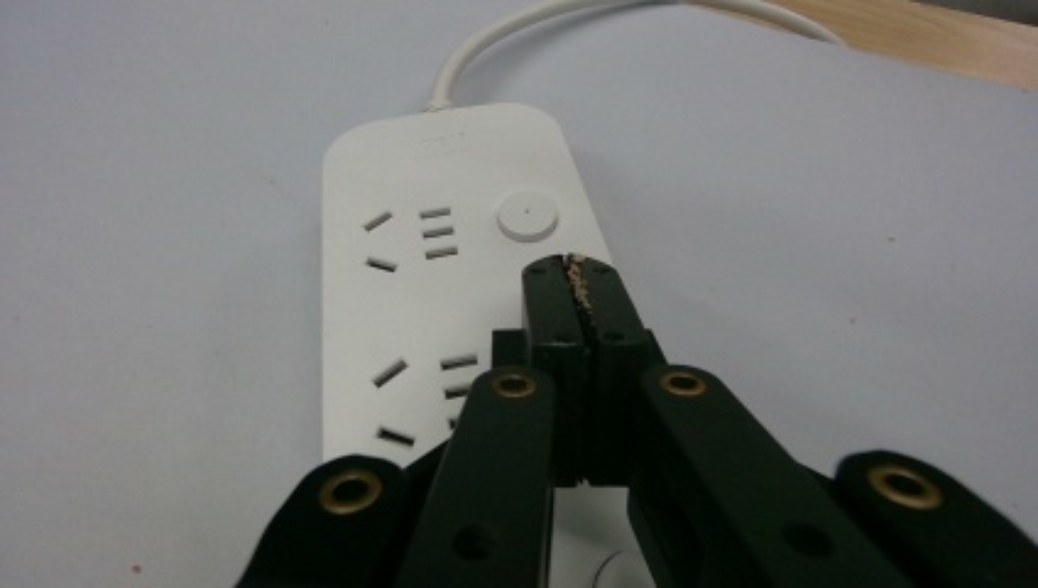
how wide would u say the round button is 0.6 in
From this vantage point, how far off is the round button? 5.2 in
